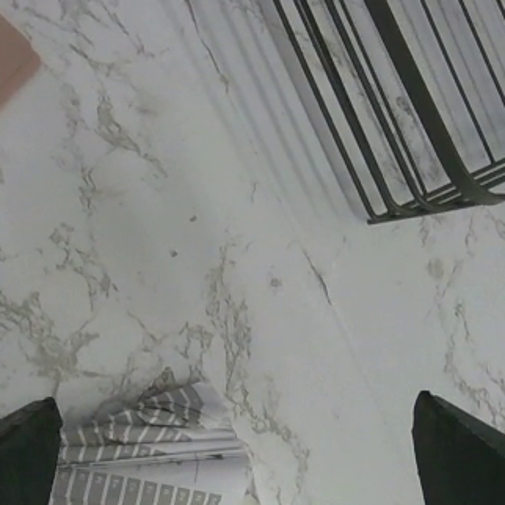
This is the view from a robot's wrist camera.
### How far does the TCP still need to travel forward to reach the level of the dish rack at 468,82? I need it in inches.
approximately 12.3 in

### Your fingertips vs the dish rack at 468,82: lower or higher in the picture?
lower

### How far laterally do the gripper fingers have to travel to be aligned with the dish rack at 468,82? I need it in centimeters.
15.5 cm right

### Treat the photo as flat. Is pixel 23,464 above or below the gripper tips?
below

